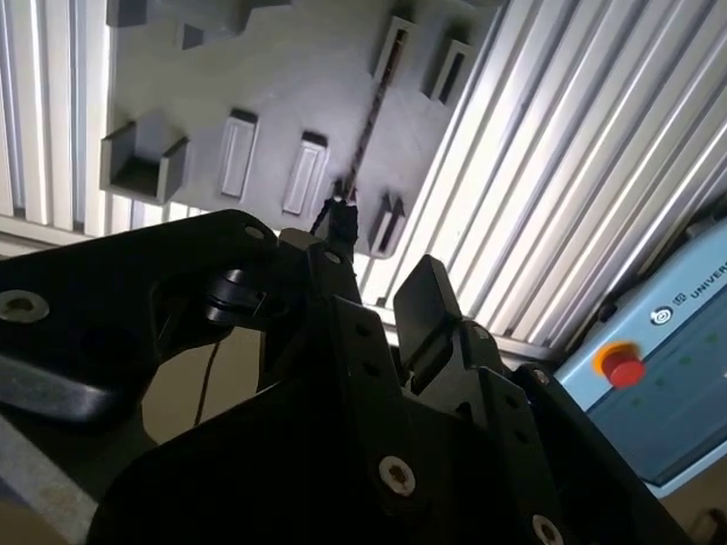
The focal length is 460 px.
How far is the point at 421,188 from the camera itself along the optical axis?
1.073 feet

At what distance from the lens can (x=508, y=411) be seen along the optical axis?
86 mm

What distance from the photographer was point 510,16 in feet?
0.906

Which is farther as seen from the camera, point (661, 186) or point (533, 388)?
point (661, 186)

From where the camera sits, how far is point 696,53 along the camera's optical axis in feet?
0.951

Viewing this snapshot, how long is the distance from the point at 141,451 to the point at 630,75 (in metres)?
0.344

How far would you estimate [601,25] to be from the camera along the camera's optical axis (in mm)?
280

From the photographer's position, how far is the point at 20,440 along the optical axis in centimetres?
5.9

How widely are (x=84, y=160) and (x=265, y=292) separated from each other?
11.08 inches

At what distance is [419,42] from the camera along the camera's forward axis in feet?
0.905

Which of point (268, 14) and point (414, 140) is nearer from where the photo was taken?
point (268, 14)

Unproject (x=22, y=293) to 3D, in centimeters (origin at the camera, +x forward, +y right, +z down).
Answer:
(6.7, -5.0, 0.3)

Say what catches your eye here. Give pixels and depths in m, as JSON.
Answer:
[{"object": "gray plate", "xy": [286, 76], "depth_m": 0.282}, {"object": "red button", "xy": [624, 365], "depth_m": 0.351}]

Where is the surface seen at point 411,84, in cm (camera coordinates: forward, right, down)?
(28.8, 3.0, -11.8)

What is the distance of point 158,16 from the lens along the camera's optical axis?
263 mm

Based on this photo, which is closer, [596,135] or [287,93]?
[287,93]

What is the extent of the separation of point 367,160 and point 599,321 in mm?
238

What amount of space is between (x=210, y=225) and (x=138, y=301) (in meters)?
0.029
